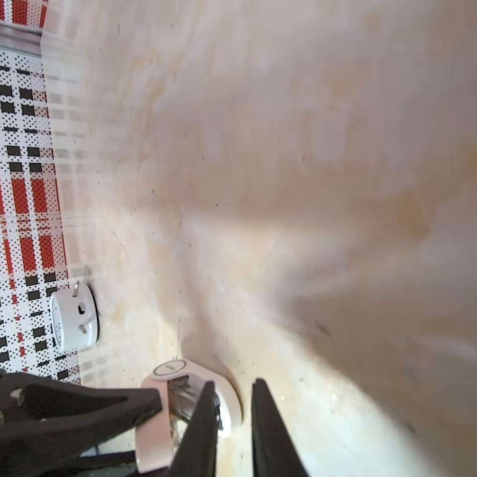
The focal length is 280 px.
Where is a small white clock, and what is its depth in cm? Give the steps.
Location: (73, 320)
Endpoints: (71, 288), (79, 349)
Apparent span = sqrt((79 - 71)^2 + (349 - 288)^2) = 62 px
Physical span: about 8.4 cm
Distance = focal length * physical span / apparent span = 280 * 8.4 / 62 = 37.9 cm
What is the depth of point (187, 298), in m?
0.18
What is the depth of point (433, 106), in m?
0.07
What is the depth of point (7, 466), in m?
0.10
